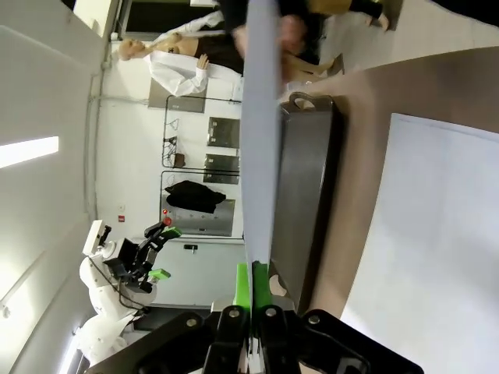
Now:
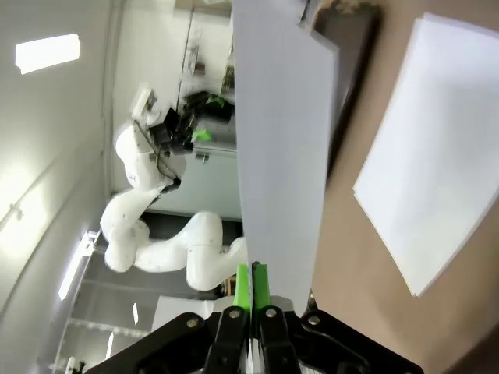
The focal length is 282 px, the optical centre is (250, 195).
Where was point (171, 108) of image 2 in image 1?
[126, 239]
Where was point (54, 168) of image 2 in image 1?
[40, 263]
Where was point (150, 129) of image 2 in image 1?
[106, 262]
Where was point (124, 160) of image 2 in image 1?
[89, 288]
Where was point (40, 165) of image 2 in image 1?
[25, 261]
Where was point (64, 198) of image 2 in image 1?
[52, 294]
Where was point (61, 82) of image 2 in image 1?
[42, 176]
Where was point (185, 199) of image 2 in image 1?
[178, 290]
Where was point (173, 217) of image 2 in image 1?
[168, 310]
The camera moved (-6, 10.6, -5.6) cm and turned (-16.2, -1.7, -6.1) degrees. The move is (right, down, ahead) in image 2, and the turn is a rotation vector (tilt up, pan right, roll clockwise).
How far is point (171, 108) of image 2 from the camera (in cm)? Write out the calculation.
In image 1: (126, 239)
Lens distortion: too large to triangulate
Depth ~ 60.2 cm
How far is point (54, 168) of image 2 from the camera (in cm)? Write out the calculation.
In image 1: (40, 263)
Lens distortion: too large to triangulate
Depth ~ 250.0 cm
